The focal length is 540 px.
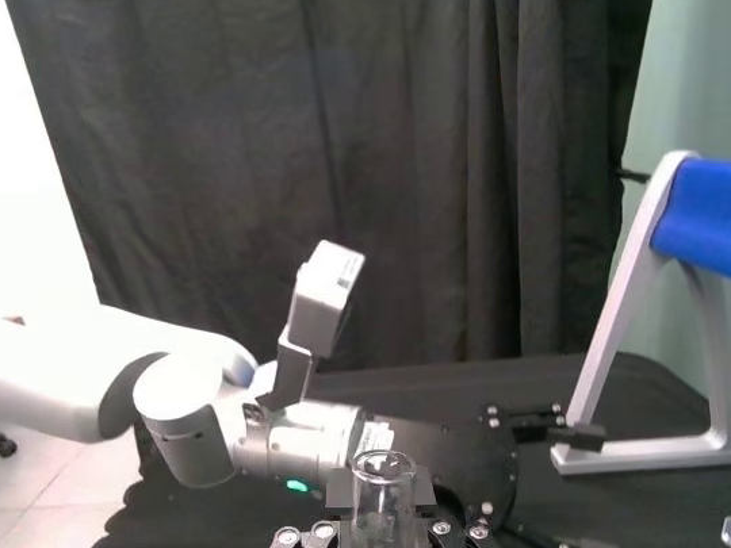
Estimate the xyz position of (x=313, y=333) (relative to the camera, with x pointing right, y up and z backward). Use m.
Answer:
(-0.025, -0.028, -0.252)

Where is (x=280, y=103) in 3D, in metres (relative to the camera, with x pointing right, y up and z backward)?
(-0.178, 0.357, -1.125)

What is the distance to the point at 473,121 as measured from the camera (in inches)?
36.58

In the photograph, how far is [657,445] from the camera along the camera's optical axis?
0.483m

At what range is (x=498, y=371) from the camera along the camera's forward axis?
67.4cm

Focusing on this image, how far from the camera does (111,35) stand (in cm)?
115.9

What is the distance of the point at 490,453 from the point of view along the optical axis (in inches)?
12.36

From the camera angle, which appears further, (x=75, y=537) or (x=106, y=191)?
(x=75, y=537)

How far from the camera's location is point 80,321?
0.401m

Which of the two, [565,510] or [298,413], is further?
[565,510]

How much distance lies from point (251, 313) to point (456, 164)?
1.976 ft

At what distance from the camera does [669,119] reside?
1.070 m

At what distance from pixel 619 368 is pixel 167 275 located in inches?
40.59

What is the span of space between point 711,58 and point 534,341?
0.584 meters

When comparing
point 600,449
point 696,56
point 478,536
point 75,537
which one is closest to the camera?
point 478,536

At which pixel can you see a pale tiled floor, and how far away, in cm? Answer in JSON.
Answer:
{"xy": [18, 532], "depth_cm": 142.0}

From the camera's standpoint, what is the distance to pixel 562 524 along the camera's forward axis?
0.419 meters

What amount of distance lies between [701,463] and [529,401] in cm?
17.2
